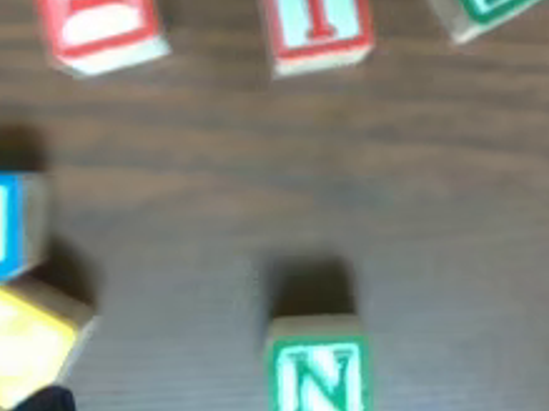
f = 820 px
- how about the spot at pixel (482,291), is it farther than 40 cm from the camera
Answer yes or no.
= no
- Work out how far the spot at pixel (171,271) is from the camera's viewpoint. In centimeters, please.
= 27.1
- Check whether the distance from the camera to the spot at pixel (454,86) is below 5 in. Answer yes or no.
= no
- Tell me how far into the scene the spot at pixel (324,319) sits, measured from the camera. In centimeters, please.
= 26.4
